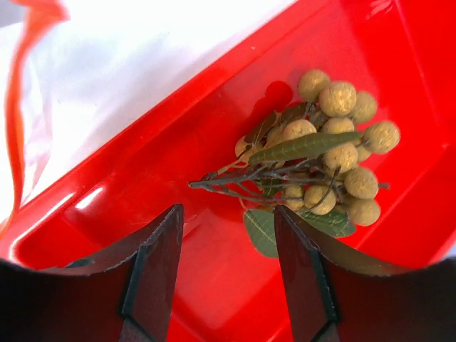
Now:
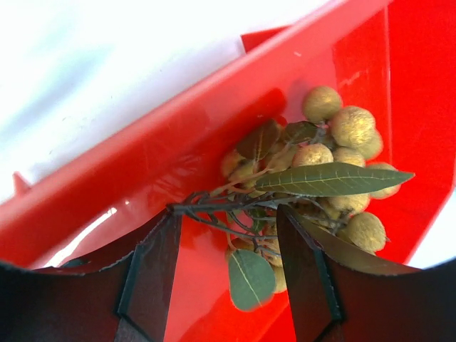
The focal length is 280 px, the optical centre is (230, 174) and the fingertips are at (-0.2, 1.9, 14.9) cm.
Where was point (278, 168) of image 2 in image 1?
[271, 146]
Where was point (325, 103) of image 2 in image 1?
[313, 84]
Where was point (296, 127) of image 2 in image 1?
[291, 109]
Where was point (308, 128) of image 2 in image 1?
[303, 108]
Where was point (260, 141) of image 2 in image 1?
[260, 128]
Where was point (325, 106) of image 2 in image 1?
[314, 86]
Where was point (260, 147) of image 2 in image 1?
[259, 132]
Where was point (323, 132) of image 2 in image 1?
[313, 108]
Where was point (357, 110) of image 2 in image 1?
[336, 85]
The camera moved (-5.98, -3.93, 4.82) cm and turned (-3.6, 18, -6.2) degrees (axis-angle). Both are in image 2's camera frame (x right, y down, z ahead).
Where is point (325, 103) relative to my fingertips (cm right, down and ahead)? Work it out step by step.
Match in image 1: (313, 84)
Lens distortion: small
With the camera's turn undone = (313, 84) rotated by (3.6, -18, 6.2) degrees = (233, 73)
Shift in x = 233 - 325 = -92 px
Pixels from centre = 233 - 230 = 3 px
Depth = (focal length × move right - pixels from centre × move ahead) / shift = (280 × (-5.98) - 3 × 4.82) / (-92) = (-1674.4 - 14.46) / (-92) = -1688.86 / (-92) = 18.4 cm
Right of the camera = (x - centre x) × depth / focal length = (325 - 230) × 18.4 / 280 = 6.2 cm
Down from the camera = (y - centre y) × depth / focal length = (103 - 174) × 18.4 / 280 = -4.7 cm
From the fingertips = (right, down, depth) - fingertips = (6.2, -4.7, 18.4) - (-0.2, 1.9, 14.9) = (6.4, -6.6, 3.5) cm
Between the fingers? no
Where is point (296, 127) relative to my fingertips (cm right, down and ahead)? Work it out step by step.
Match in image 1: (291, 109)
Lens distortion: small
With the camera's turn undone = (291, 109) rotated by (3.6, -18, 6.2) degrees = (210, 94)
Shift in x = 210 - 296 = -86 px
Pixels from centre = 210 - 230 = -20 px
Depth = (focal length × move right - pixels from centre × move ahead) / shift = (280 × (-5.98) - (-20) × 4.82) / (-86) = (-1674.4 - (-96.4)) / (-86) = -1578 / (-86) = 18.3 cm
Right of the camera = (x - centre x) × depth / focal length = (296 - 230) × 18.3 / 280 = 4.3 cm
Down from the camera = (y - centre y) × depth / focal length = (127 - 174) × 18.3 / 280 = -3.1 cm
From the fingertips = (right, down, depth) - fingertips = (4.3, -3.1, 18.3) - (-0.2, 1.9, 14.9) = (4.5, -5.0, 3.4) cm
Between the fingers? no
